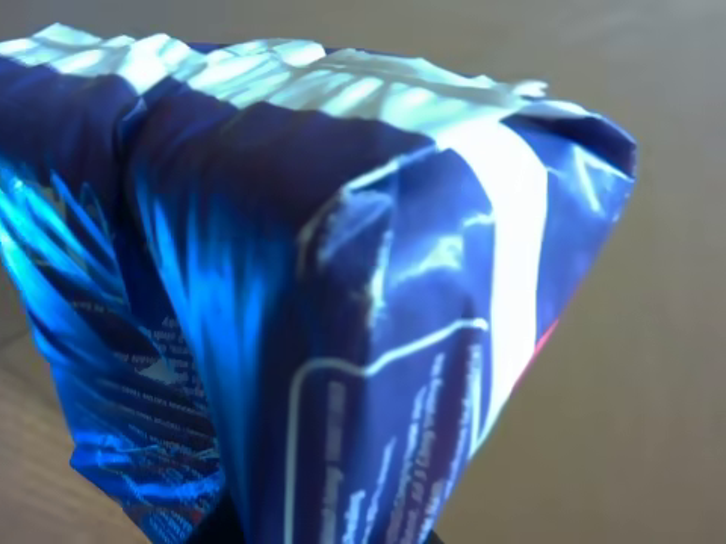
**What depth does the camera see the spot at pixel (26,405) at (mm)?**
That's 259 mm.

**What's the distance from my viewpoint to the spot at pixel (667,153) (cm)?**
That's 27.1 cm.

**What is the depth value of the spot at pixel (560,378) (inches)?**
14.1 in.

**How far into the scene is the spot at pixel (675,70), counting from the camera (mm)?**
245 mm or so.

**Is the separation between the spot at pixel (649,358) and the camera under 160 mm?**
no

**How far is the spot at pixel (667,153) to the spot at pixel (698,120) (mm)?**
I'd say 19 mm.

